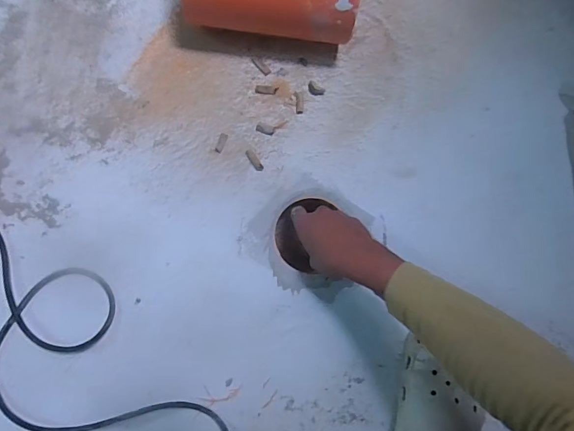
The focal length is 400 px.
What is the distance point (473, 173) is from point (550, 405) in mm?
339

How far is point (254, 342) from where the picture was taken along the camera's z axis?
514 millimetres

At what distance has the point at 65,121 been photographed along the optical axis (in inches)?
20.41

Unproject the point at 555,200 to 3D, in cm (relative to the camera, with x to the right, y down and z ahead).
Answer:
(38.6, -2.2, 56.9)

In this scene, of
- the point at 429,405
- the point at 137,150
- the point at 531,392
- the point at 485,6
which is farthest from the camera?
the point at 485,6

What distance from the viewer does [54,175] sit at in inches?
20.03

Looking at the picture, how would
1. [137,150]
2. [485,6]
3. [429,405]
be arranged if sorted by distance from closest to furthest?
[429,405] → [137,150] → [485,6]

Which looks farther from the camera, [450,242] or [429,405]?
[450,242]

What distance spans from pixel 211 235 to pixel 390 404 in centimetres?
32.2

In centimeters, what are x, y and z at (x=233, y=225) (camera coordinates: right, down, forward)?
(-7.0, 1.3, 52.3)

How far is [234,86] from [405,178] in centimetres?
27.0

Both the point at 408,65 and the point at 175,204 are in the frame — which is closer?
the point at 175,204

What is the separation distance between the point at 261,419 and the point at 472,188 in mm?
420

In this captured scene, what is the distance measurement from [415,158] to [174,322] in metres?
0.394

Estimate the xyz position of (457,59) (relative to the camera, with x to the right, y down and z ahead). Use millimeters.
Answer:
(249, -227, 575)

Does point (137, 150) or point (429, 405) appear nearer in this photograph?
point (429, 405)

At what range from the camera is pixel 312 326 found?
524 millimetres

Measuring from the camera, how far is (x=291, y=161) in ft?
1.771

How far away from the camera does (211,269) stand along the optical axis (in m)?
0.519

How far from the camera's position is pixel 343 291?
0.533m

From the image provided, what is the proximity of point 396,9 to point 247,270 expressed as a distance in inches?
17.07

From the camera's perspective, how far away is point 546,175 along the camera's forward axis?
1.861 ft

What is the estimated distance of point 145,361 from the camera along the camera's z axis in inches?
19.67
